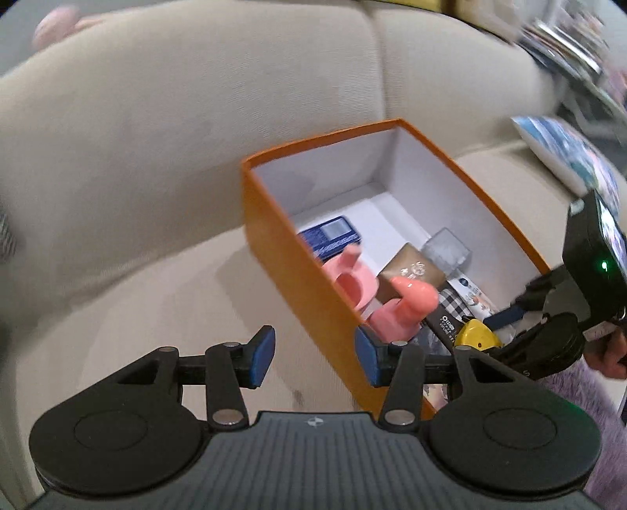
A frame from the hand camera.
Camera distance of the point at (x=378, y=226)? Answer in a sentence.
I'd say 14.3 inches.

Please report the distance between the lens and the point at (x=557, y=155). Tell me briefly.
About 17.4 inches.

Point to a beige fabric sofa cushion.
(x=157, y=274)

